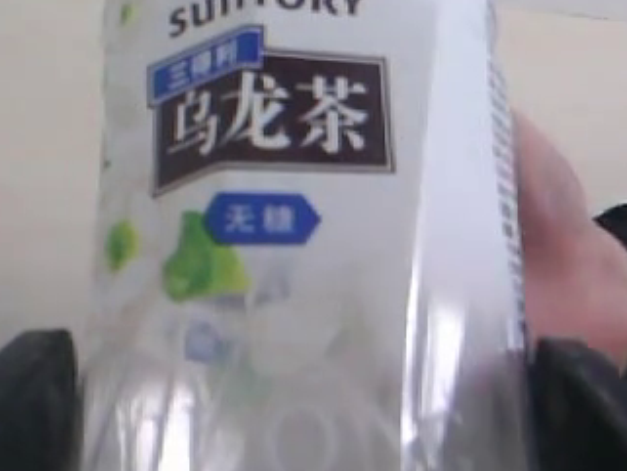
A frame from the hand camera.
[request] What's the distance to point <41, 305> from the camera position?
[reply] 0.400m
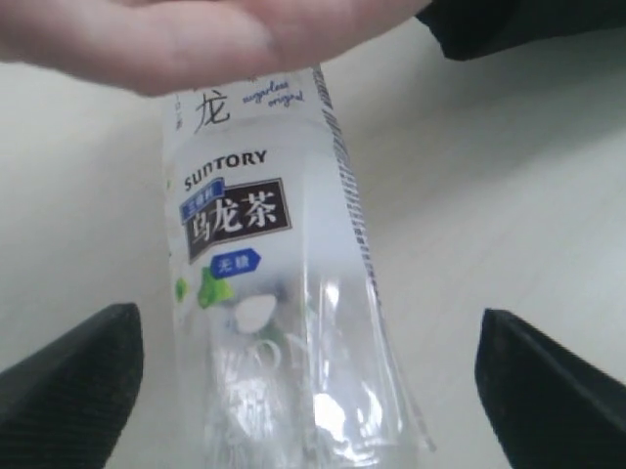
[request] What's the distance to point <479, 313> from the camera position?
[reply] 0.186m
